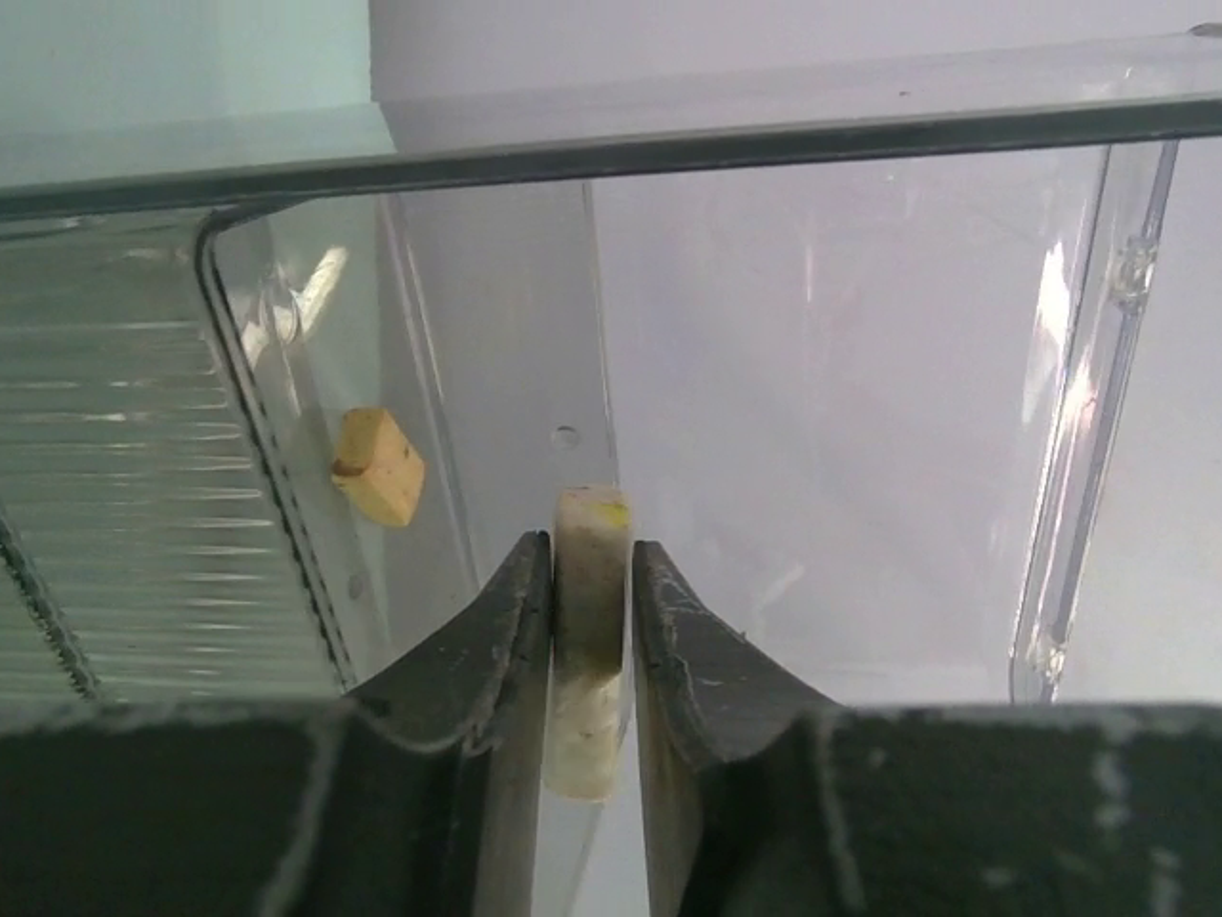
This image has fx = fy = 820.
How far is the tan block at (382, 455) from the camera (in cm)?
22.5
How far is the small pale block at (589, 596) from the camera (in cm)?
14.3
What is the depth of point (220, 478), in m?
0.115
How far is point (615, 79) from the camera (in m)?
0.505
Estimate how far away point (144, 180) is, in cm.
8.9
